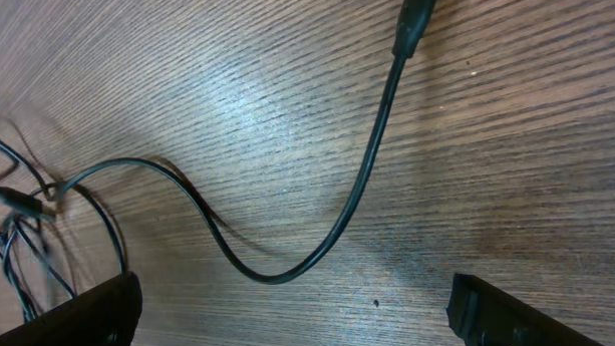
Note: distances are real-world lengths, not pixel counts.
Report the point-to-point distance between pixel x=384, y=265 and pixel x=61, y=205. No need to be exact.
244 mm
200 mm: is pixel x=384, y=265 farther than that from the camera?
No
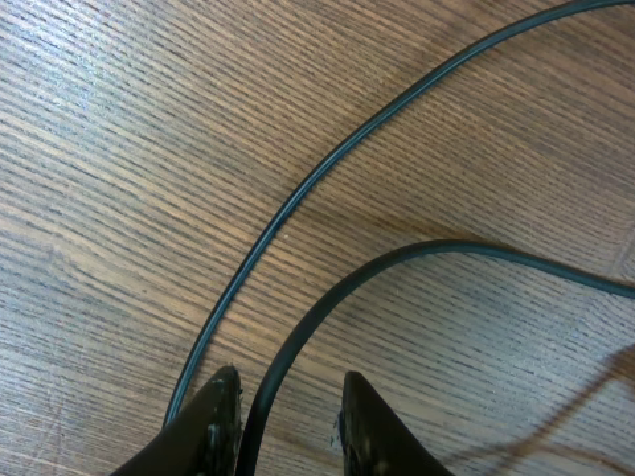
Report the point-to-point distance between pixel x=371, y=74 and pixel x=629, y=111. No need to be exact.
86 mm
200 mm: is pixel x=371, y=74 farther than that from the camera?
No
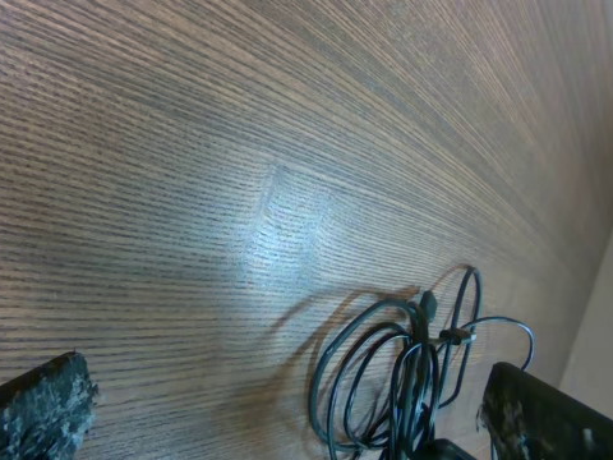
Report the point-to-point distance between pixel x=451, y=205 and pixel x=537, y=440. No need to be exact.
220 mm
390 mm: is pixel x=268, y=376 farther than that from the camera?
No
